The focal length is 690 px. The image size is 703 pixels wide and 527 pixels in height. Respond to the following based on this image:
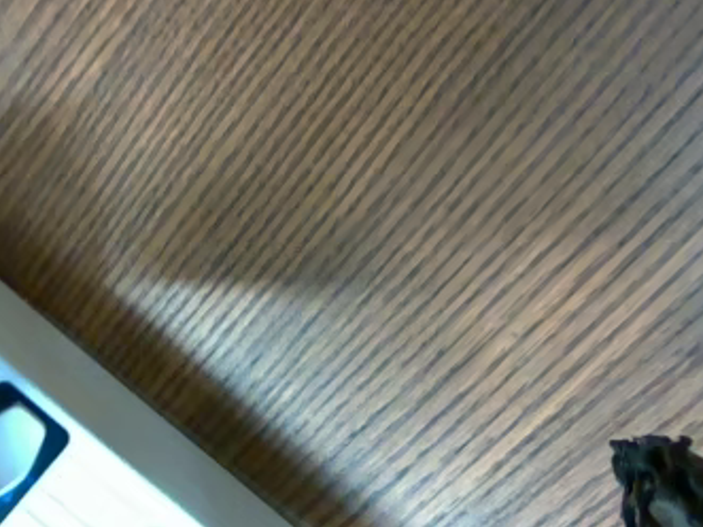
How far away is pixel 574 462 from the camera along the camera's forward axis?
0.132m

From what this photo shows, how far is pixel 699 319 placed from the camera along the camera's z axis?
0.123 meters

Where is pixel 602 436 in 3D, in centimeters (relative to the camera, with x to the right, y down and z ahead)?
(4.5, 3.1, 13.0)

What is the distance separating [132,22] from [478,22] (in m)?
0.059

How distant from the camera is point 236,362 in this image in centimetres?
13.0

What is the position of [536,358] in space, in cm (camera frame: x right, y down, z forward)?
(3.2, 1.7, 12.7)

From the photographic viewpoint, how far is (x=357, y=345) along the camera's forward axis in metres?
0.128

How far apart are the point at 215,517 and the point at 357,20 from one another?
89 mm

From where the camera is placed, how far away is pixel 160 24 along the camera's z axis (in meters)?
0.114

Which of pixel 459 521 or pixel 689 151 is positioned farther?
pixel 459 521

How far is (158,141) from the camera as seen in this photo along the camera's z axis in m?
0.120

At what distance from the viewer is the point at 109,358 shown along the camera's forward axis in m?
0.132

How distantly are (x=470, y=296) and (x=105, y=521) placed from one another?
2.91 inches

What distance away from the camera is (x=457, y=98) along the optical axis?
11.5 cm

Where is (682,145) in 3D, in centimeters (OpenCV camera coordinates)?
(5.3, -1.9, 11.5)

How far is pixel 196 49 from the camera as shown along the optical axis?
0.115 m

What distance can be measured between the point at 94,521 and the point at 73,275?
0.144 feet

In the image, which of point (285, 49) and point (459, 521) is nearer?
point (285, 49)

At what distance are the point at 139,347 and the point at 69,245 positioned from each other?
0.077 feet

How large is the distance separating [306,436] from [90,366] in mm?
43
